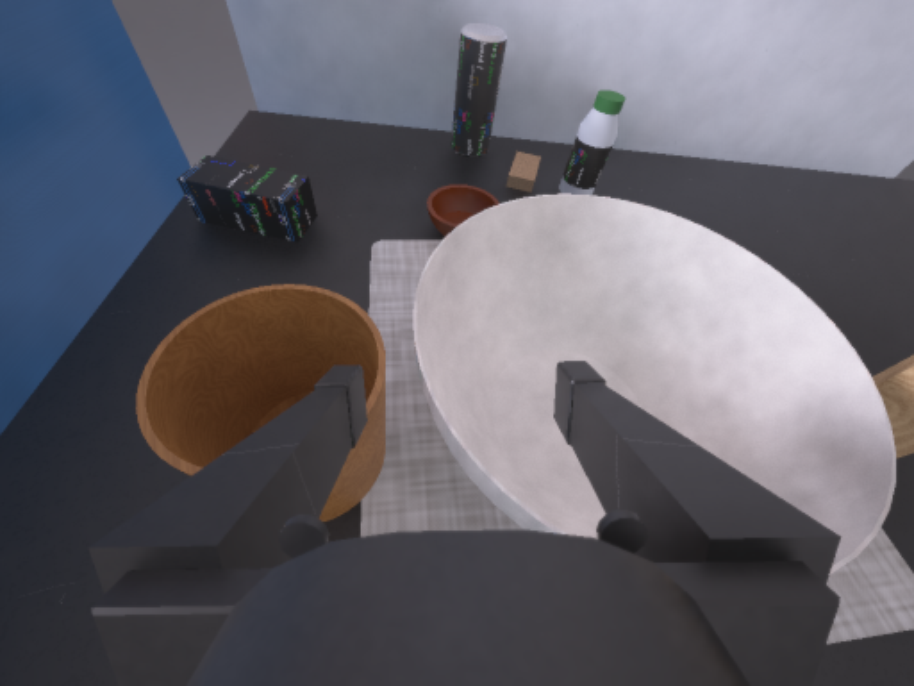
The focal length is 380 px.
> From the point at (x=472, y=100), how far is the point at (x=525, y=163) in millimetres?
99
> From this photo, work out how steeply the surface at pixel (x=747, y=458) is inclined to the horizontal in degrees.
58
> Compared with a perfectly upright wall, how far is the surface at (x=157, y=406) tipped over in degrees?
3
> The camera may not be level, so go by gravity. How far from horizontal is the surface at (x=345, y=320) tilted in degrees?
87
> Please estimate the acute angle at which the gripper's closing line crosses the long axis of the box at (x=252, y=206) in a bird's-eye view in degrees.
12
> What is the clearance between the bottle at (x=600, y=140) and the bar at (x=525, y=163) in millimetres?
33
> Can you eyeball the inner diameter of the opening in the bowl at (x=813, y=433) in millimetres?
238
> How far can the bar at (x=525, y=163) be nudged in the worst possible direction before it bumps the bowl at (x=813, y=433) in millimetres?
205
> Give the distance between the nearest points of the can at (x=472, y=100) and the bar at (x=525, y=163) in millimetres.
40
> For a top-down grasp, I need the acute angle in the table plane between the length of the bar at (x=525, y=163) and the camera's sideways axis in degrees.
75
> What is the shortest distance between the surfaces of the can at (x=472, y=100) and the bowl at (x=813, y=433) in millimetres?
265
